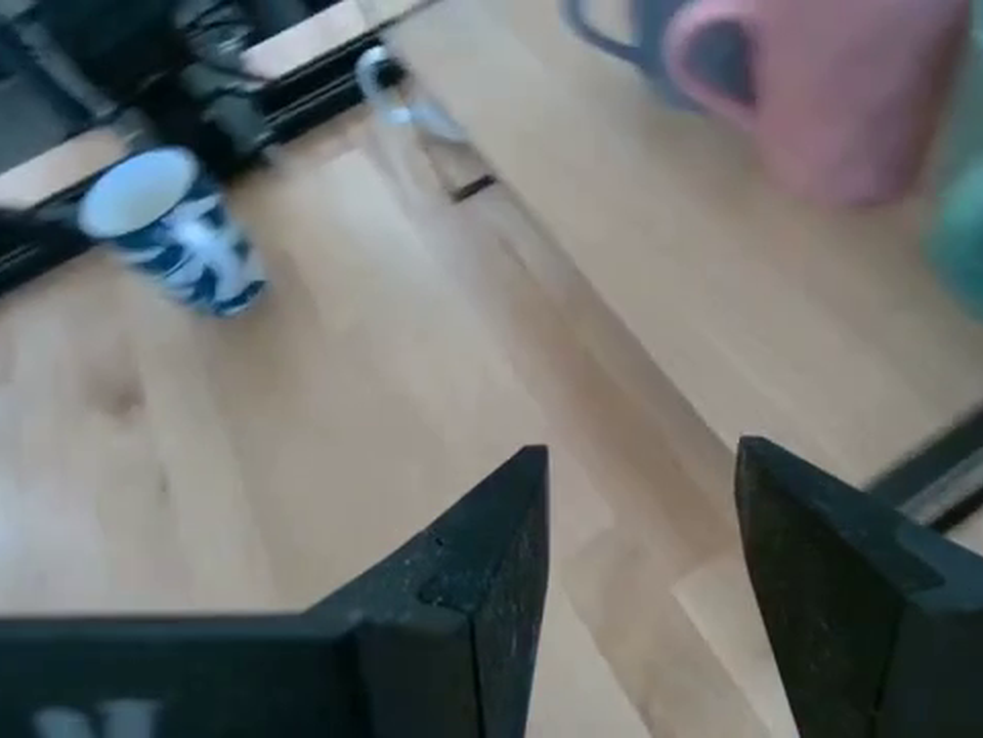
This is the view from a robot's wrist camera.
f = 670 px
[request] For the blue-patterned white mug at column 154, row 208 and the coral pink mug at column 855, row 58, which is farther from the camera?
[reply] blue-patterned white mug
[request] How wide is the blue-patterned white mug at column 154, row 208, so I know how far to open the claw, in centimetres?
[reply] 7.5
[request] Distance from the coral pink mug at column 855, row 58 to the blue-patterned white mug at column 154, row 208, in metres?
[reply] 0.426
